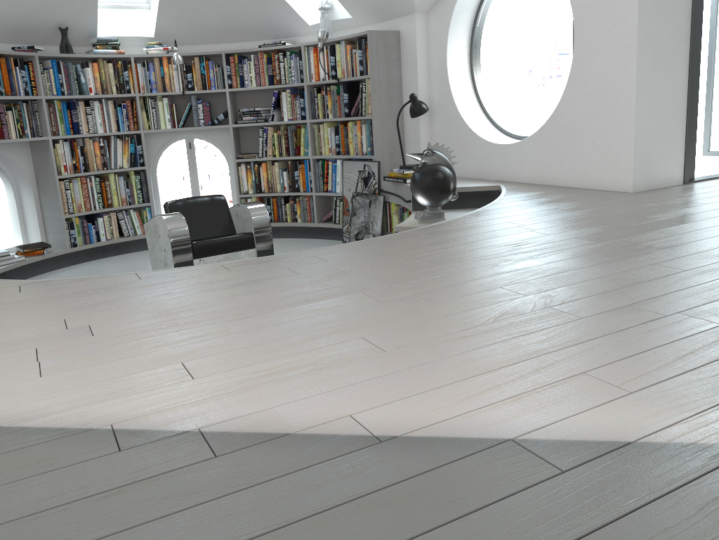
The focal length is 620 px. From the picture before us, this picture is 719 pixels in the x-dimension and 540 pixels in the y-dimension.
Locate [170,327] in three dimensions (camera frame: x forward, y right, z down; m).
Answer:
(1.94, -0.59, 0.24)

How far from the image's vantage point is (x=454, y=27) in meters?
5.48

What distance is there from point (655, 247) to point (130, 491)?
2.24 m

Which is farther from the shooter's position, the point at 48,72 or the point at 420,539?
the point at 48,72

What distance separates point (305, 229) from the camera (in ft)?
22.6

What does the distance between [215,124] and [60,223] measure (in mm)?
1916

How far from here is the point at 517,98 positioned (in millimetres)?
23182

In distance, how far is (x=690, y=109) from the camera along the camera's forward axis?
421 centimetres

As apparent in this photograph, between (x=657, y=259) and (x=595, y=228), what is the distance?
66 centimetres

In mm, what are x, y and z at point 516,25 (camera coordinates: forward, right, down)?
(31737, 8002, -11490)

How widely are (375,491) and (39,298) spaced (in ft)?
6.08

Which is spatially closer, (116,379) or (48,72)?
(116,379)

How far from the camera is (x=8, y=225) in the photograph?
24690 millimetres

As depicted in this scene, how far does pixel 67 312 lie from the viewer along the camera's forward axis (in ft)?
7.13

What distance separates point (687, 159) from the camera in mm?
4271

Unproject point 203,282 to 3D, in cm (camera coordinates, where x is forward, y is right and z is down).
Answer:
(247, -62, 12)

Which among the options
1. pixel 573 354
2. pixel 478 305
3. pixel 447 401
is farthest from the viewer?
pixel 478 305

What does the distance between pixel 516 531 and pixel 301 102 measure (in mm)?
6101

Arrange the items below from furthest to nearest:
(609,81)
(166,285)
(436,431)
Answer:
(609,81)
(166,285)
(436,431)

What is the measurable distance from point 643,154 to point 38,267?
532 cm

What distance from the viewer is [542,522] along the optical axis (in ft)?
3.05

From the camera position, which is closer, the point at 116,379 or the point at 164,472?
the point at 164,472

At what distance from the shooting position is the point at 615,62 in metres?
4.03
